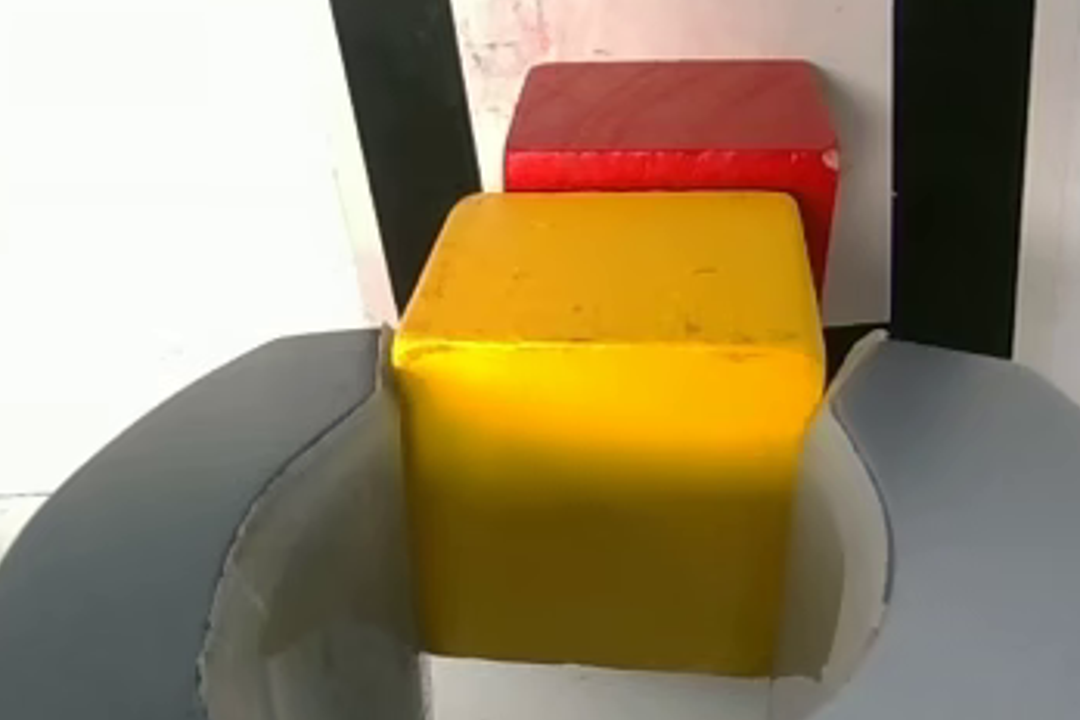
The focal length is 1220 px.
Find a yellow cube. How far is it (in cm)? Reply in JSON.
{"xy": [609, 367], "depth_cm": 11.0}
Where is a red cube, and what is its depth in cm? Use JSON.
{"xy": [603, 125], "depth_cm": 15.5}
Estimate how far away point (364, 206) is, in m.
0.198
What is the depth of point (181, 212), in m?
0.205
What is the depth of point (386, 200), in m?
0.197
